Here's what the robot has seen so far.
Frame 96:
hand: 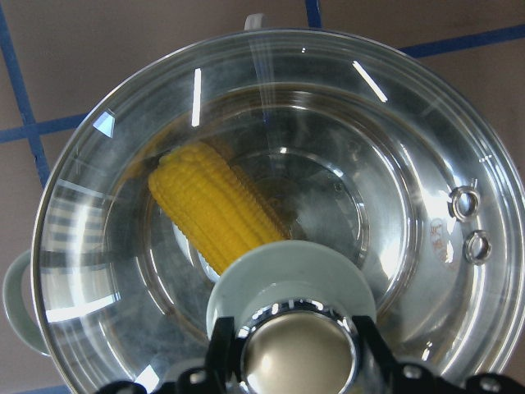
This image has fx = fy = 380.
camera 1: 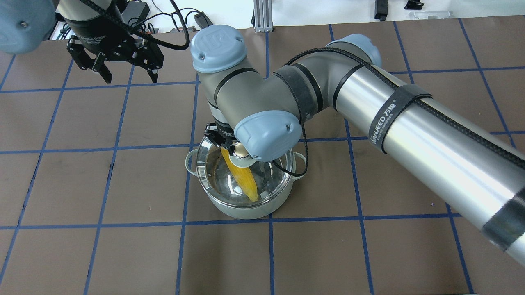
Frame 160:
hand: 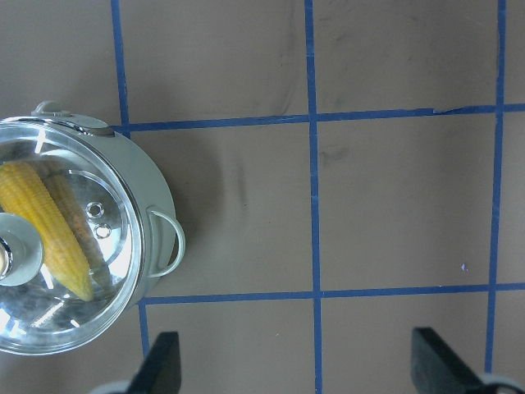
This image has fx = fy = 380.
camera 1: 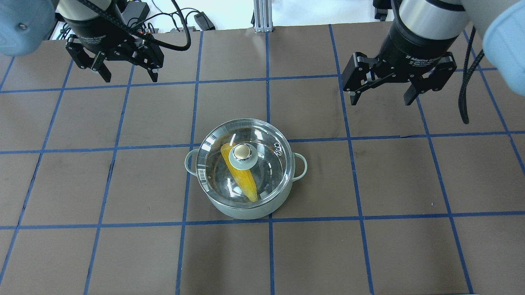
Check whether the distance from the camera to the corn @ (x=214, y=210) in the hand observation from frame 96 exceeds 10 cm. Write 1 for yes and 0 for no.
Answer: 1
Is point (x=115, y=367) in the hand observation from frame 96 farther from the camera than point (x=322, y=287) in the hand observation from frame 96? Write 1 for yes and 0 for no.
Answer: 1
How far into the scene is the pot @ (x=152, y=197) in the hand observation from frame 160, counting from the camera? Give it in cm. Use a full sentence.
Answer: The pot @ (x=152, y=197) in the hand observation from frame 160 is at a depth of 40.9 cm.
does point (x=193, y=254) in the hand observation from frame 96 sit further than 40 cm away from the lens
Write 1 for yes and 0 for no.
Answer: 0
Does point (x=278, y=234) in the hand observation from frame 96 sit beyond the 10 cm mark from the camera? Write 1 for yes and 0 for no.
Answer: 1
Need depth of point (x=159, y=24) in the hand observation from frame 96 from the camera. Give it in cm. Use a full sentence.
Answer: Point (x=159, y=24) in the hand observation from frame 96 has a depth from the camera of 29.0 cm.
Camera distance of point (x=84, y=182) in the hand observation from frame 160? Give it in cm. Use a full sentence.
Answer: The z-distance from the camera to point (x=84, y=182) in the hand observation from frame 160 is 44.8 cm.
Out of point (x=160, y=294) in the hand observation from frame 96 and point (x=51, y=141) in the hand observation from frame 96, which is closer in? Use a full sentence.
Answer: Between point (x=160, y=294) in the hand observation from frame 96 and point (x=51, y=141) in the hand observation from frame 96, the one more in the foreground is point (x=160, y=294) in the hand observation from frame 96.
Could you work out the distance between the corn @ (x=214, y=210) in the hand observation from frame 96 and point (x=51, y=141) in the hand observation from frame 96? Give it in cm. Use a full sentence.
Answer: The 3D distance between the corn @ (x=214, y=210) in the hand observation from frame 96 and point (x=51, y=141) in the hand observation from frame 96 comes to 17.5 cm.
